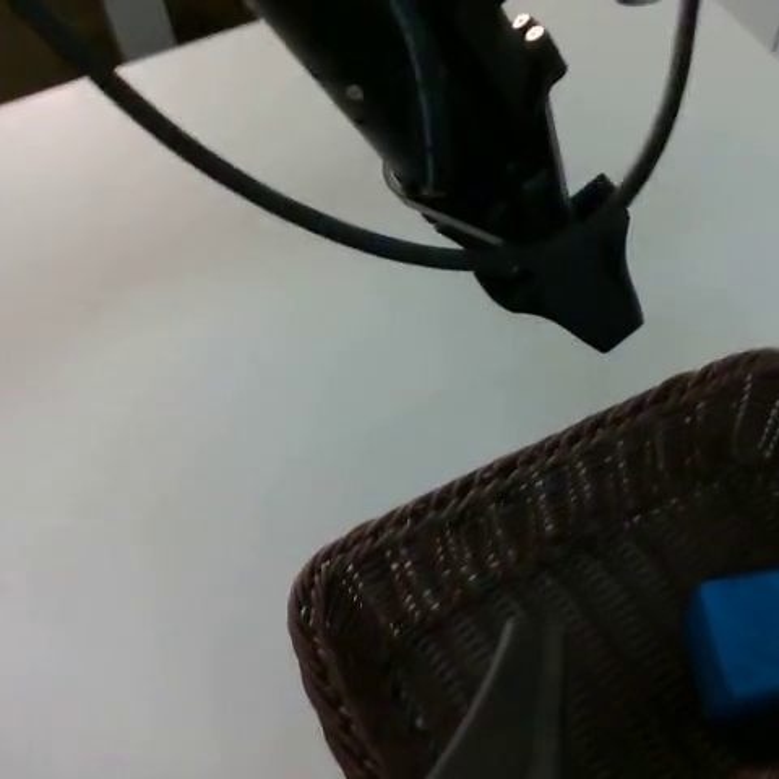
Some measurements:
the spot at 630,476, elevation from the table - 3.5 centimetres
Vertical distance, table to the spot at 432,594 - 2.2 centimetres
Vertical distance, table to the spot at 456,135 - 26.0 centimetres
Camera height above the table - 47.7 centimetres
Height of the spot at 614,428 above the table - 7.0 centimetres
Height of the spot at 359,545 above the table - 6.9 centimetres
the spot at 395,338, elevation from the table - 0.0 centimetres
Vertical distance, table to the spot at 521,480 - 6.6 centimetres
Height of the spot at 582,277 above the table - 21.2 centimetres
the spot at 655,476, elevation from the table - 2.6 centimetres
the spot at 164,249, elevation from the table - 0.0 centimetres
